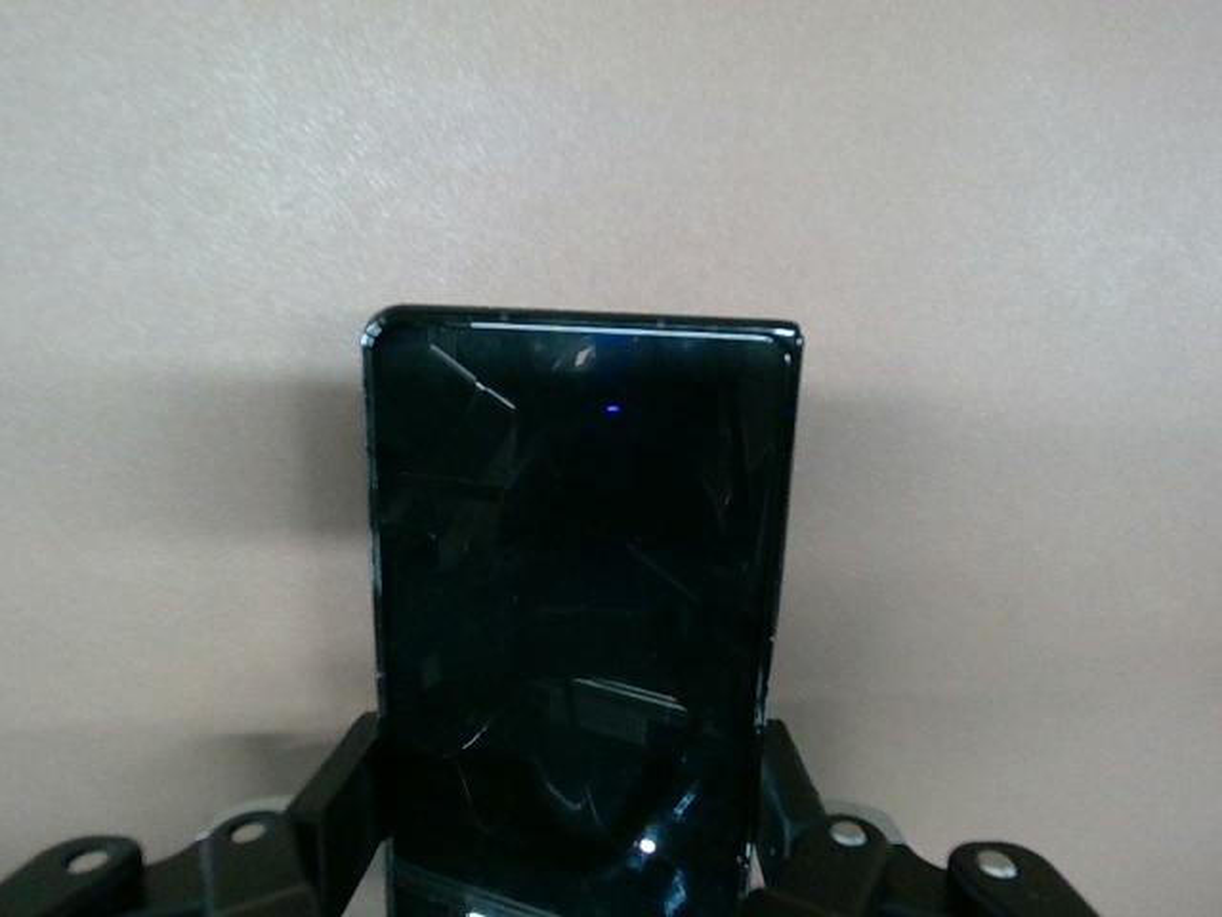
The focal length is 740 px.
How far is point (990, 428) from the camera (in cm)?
15.9
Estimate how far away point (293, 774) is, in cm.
14.8
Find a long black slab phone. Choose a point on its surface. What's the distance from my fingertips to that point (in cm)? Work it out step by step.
Where the fingertips would meet: at (570, 746), depth ≈ 16.4 cm
Long black slab phone: at (579, 591), depth ≈ 12.7 cm
Ahead = object depth - fingertip depth = 12.7 - 16.4 = -3.7 cm
Right of the fingertips ≈ 0.4 cm
Down from the fingertips ≈ -4.1 cm
Total distance = sqrt(ahead^2 + right^2 + down^2) = sqrt((-3.7)^2 + 0.4^2 + (-4.1)^2) = 5.5 cm
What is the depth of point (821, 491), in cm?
15.4
